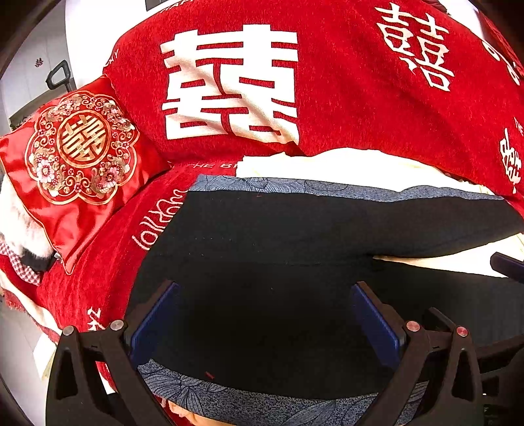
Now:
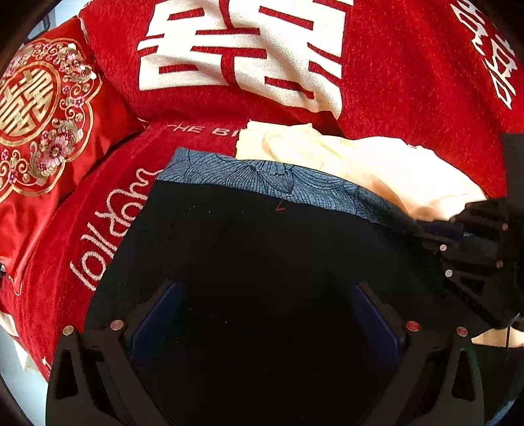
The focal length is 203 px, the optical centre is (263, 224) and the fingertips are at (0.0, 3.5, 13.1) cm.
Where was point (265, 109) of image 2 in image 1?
[253, 147]
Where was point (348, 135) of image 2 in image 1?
[308, 154]
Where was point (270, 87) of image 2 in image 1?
[253, 132]
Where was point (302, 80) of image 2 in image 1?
[271, 124]
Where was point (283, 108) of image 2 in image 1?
[264, 144]
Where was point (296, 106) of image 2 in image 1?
[272, 141]
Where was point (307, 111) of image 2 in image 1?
[279, 143]
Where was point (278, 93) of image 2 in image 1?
[259, 135]
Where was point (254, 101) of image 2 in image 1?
[245, 142]
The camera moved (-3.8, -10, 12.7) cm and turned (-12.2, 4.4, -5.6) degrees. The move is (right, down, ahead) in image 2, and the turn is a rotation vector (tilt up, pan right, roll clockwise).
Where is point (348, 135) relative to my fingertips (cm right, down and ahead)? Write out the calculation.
Same point in image 1: (308, 154)
Lens distortion: too large to triangulate
Depth by eye ≈ 26.2 cm
Right of the camera ≈ 12.6 cm
Down from the camera ≈ -13.1 cm
Offset = (right, down, depth) - fingertips = (12.6, -13.1, 26.2) - (0.0, 3.5, 13.1) = (12.6, -16.6, 13.1) cm
Between the fingers? no
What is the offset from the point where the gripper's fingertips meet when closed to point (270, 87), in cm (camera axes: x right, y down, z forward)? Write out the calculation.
Same point in image 1: (253, 132)
Lens distortion: large, but it mostly cancels out here
Corrected for the turn = (253, 132) rotated by (12.2, -4.4, 5.6) degrees = (247, 71)
Parallax in x = 247 - 270 = -23 px
Pixels from centre = 247 - 263 = -16 px
Depth = (focal length × move right - pixels from centre × move ahead) / parallax = (203 × (-3.8) - (-16) × 12.7) / (-23) = (-771.4 - (-203.2)) / (-23) = -568.2 / (-23) = 24.7 cm
Right of the camera ≈ 0.9 cm
Down from the camera ≈ -19.8 cm
Offset = (right, down, depth) - fingertips = (0.9, -19.8, 24.7) - (0.0, 3.5, 13.1) = (0.9, -23.3, 11.6) cm
Between the fingers? no
